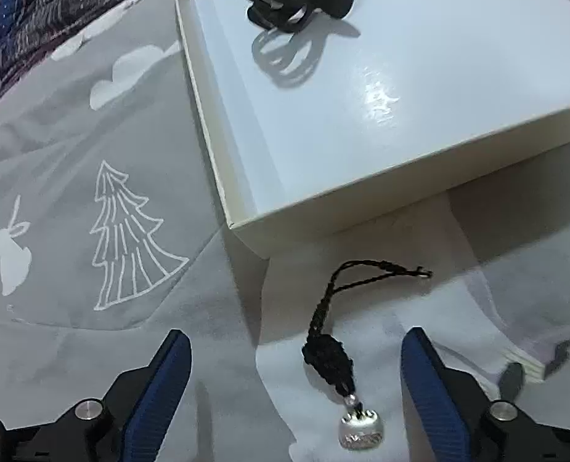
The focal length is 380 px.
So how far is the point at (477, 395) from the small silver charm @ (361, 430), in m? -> 0.052 metres
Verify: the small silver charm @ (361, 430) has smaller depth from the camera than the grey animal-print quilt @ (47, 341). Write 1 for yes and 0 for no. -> 1
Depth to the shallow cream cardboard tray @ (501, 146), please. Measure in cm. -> 11.6 centimetres
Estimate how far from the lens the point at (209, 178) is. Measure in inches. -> 6.6 inches
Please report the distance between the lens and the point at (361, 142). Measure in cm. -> 15.6 centimetres
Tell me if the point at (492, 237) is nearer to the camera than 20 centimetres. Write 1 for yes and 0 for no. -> 1
